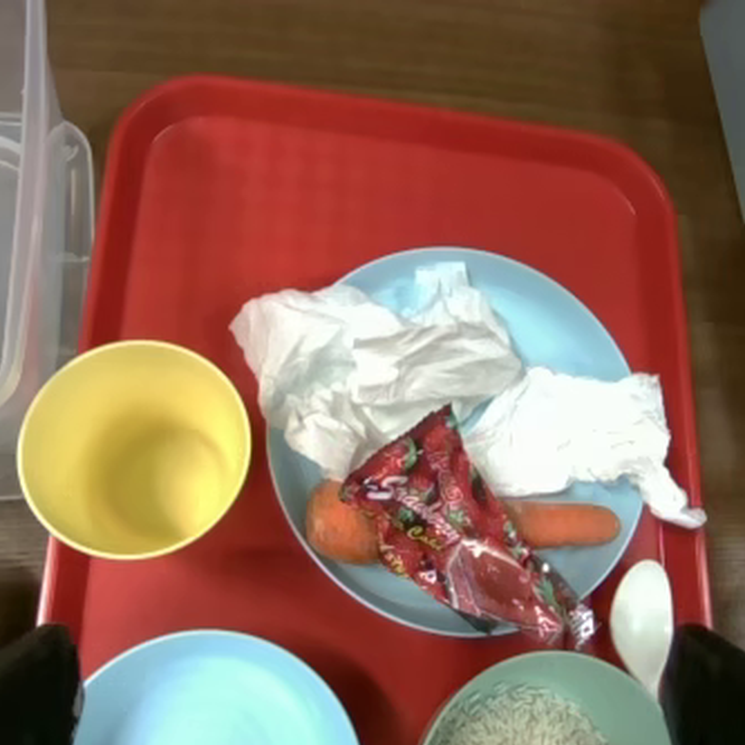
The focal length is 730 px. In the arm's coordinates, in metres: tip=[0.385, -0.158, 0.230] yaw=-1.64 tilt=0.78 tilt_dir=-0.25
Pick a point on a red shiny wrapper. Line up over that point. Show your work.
Red shiny wrapper: at (455, 549)
Where the gripper would land: (280, 640)
Error right in the image ≈ 0.069 m
Error up in the image ≈ 0.038 m
Image right, in the arm's axes = (cos(yaw), sin(yaw)) = (cos(-1.64), sin(-1.64)) = (-0.069, -0.998)
Image up, in the arm's axes = (-sin(yaw), cos(yaw)) = (0.998, -0.069)
Move = error right · image right + error up · image up = 0.069 · (-0.069, -0.998) + 0.038 · (0.998, -0.069) = (0.033, -0.071) m
New position = tip + move = (0.385, -0.158) + (0.033, -0.071) = (0.418, -0.229) m
Distance to move = √(0.033² + (-0.071)²) = 0.078 m
Lined up before the move (within 0.02 m)? 0.078 ≥ 0.02, so no
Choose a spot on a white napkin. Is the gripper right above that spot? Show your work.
White napkin: at (361, 365)
Where the gripper would land: (280, 640)
Error right in the image ≈ 0.025 m
Error up in the image ≈ 0.111 m
Image right, in the arm's axes = (cos(yaw), sin(yaw)) = (cos(-1.64), sin(-1.64)) = (-0.069, -0.998)
Image up, in the arm's axes = (-sin(yaw), cos(yaw)) = (0.998, -0.069)
Move = error right · image right + error up · image up = 0.025 · (-0.069, -0.998) + 0.111 · (0.998, -0.069) = (0.109, -0.033) m
New position = tip + move = (0.385, -0.158) + (0.109, -0.033) = (0.494, -0.191) m
Distance to move = √(0.109² + (-0.033)²) = 0.114 m
Lined up (within 0.02 m)? 0.114 ≥ 0.02, so no
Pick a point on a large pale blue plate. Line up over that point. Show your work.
Large pale blue plate: at (564, 343)
Where the gripper would land: (280, 640)
Error right in the image ≈ 0.135 m
Error up in the image ≈ 0.145 m
Image right, in the arm's axes = (cos(yaw), sin(yaw)) = (cos(-1.64), sin(-1.64)) = (-0.069, -0.998)
Image up, in the arm's axes = (-sin(yaw), cos(yaw)) = (0.998, -0.069)
Move = error right · image right + error up · image up = 0.135 · (-0.069, -0.998) + 0.145 · (0.998, -0.069) = (0.135, -0.145) m
New position = tip + move = (0.385, -0.158) + (0.135, -0.145) = (0.520, -0.303) m
Distance to move = √(0.135² + (-0.145)²) = 0.198 m
Lined up before the move (within 0.02 m)? 0.198 ≥ 0.02, so no
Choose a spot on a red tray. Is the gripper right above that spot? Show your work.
Red tray: at (276, 182)
Where the gripper would land: (280, 640)
Error right in the image ≈ -0.015 m
Error up in the image ≈ 0.225 m
Image right, in the arm's axes = (cos(yaw), sin(yaw)) = (cos(-1.64), sin(-1.64)) = (-0.069, -0.998)
Image up, in the arm's axes = (-sin(yaw), cos(yaw)) = (0.998, -0.069)
Move = error right · image right + error up · image up = -0.015 · (-0.069, -0.998) + 0.225 · (0.998, -0.069) = (0.226, -0.001) m
New position = tip + move = (0.385, -0.158) + (0.226, -0.001) = (0.611, -0.159) m
Distance to move = √(0.226² + (-0.001)²) = 0.226 m
Lined up (within 0.02 m)? 0.226 ≥ 0.02, so no
